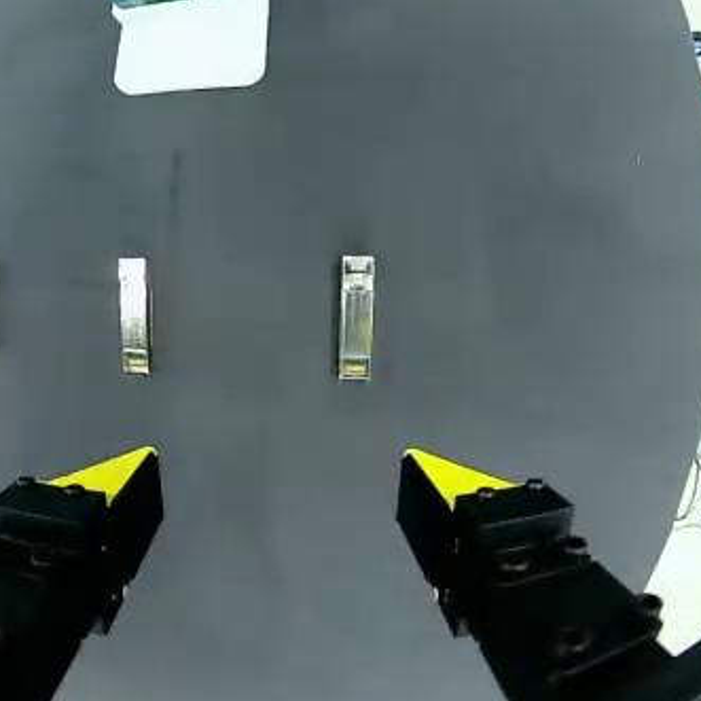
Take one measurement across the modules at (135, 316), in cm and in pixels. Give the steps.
Actual size: about 5.7 cm
Opposite edges: (133, 258), (137, 373)
Size in pixels = sqrt((137 - 133)^2 + (373 - 258)^2) = 115 px
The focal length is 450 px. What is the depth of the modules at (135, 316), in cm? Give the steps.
Distance = focal length * actual size / size in pixels = 450 * 5.7 / 115 = 22.3 cm
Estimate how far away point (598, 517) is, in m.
0.196
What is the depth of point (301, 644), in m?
0.215
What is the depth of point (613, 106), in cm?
18.9
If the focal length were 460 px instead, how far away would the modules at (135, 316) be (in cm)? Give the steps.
Distance = focal length * actual size / size in pixels = 460 * 5.7 / 115 = 22.8 cm
